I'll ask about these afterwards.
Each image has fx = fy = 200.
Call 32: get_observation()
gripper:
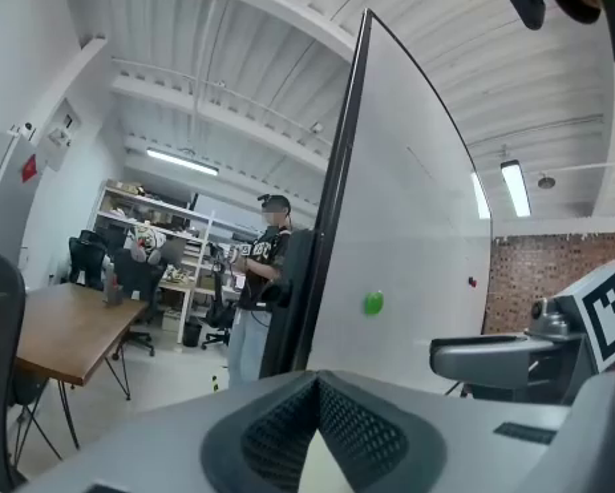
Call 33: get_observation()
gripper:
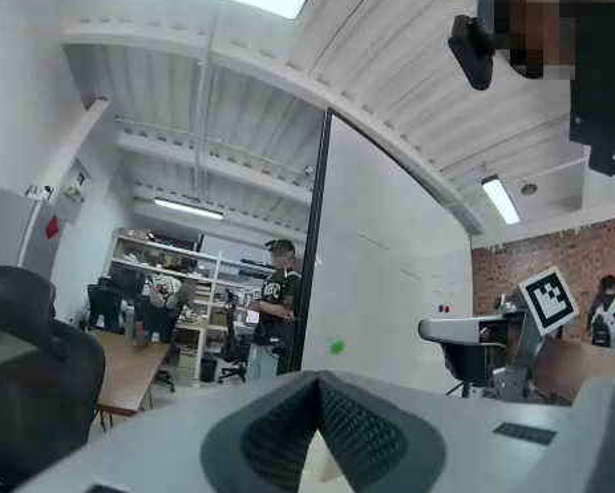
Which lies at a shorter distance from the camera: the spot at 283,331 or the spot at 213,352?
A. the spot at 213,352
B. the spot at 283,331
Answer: B
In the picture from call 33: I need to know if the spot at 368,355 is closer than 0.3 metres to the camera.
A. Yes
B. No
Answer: B
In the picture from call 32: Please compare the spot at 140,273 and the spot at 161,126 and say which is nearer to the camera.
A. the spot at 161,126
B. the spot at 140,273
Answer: B
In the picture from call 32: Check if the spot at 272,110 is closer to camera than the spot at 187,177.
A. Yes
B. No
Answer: A
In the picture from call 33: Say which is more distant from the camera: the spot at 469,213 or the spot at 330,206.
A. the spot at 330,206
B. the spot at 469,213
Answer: B
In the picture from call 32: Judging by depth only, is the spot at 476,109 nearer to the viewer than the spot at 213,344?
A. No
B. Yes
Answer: B
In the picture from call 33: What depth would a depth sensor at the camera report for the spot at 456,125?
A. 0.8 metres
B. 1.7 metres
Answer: B
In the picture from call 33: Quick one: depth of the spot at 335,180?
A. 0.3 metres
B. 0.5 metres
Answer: B
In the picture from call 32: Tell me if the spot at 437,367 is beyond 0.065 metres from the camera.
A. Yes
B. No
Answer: A
